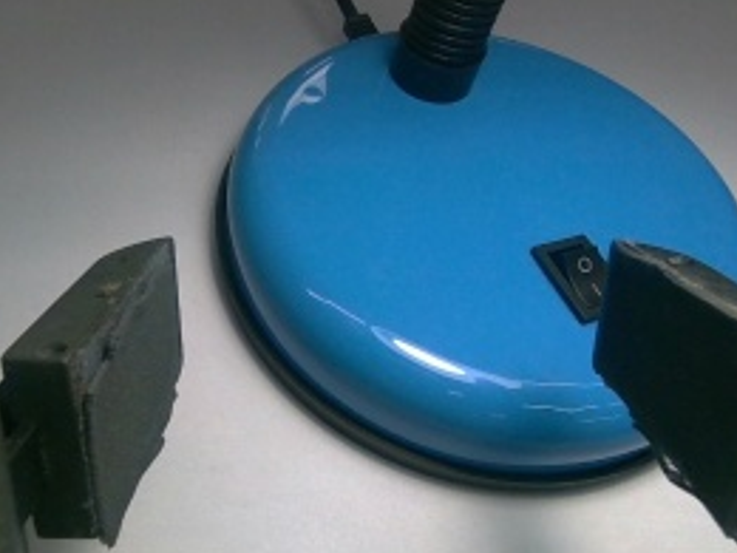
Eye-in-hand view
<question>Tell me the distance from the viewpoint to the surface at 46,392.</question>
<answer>6.2 cm.</answer>
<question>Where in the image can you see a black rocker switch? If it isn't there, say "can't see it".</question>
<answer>579,273</answer>
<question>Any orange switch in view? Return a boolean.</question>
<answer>False</answer>
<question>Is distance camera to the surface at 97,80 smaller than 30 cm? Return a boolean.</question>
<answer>True</answer>
